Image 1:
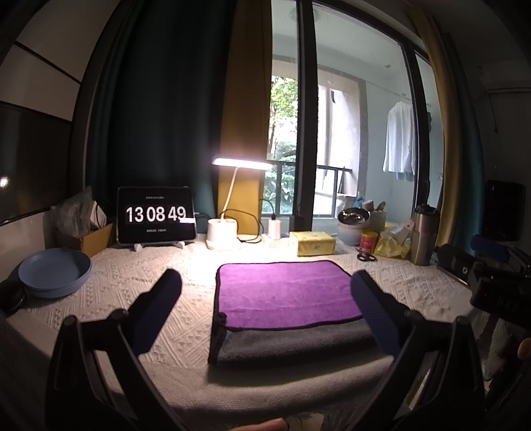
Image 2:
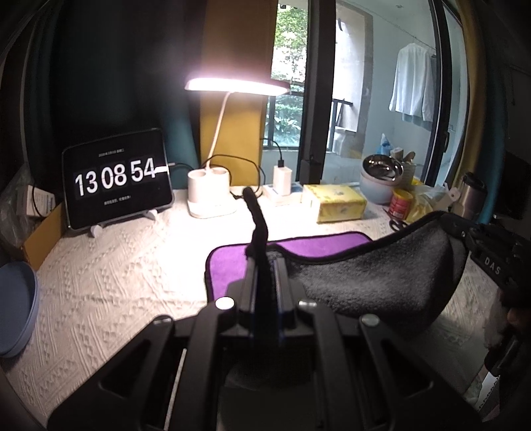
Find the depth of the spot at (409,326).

104 mm

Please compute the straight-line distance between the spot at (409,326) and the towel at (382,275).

49 mm

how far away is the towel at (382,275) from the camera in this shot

134 mm

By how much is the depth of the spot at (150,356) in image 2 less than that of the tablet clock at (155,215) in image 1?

508 mm

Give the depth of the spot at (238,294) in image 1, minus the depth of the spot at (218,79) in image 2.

127 mm

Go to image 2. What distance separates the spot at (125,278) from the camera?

235 mm

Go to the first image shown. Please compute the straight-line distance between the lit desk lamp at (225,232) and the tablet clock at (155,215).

223 mm

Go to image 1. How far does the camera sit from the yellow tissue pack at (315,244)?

565 mm

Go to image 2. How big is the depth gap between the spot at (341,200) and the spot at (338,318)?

321 mm

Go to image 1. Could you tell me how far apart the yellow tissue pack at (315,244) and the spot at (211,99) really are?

538 mm

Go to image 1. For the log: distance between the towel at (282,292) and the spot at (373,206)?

534 mm

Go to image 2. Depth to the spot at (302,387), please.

81 mm

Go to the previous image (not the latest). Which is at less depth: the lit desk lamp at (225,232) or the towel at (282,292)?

The towel

